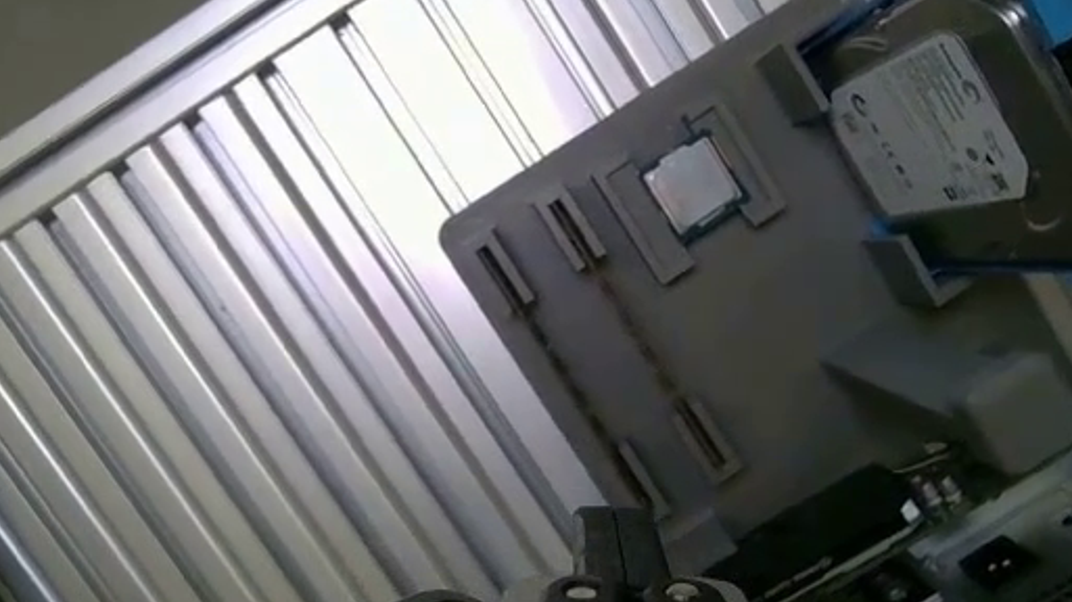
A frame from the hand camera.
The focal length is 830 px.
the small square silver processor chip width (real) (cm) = 3.3
